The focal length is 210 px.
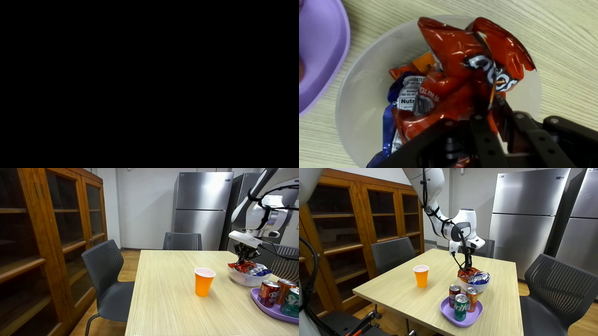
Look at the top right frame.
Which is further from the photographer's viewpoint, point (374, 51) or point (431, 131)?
point (374, 51)

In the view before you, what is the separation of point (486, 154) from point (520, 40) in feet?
0.722

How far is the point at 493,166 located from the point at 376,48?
0.138 meters

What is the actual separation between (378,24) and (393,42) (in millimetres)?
60

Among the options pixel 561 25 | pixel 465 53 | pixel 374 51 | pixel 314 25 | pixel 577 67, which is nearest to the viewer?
pixel 465 53

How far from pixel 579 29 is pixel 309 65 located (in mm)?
340

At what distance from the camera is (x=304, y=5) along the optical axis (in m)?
0.211

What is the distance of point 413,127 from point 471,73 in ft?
0.180

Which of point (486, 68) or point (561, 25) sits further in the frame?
point (561, 25)

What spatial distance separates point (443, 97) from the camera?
0.489 feet

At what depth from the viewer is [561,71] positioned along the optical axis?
307mm

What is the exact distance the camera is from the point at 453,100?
0.143 meters

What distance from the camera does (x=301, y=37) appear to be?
221 millimetres

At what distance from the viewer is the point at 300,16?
0.704ft

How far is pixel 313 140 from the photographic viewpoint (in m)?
0.280

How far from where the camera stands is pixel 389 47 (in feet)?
0.637

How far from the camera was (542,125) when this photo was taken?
0.125 m

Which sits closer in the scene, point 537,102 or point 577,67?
point 537,102

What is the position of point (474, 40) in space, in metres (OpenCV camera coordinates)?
(0.017, -0.029, 0.138)

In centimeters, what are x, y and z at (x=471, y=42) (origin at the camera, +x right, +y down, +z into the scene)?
(1.5, -2.8, 13.8)

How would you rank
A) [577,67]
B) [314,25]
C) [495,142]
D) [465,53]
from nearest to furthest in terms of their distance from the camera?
[495,142], [465,53], [314,25], [577,67]

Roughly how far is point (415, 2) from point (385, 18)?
0.038 metres

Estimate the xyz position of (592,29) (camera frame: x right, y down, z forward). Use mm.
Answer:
(199, -75, 287)
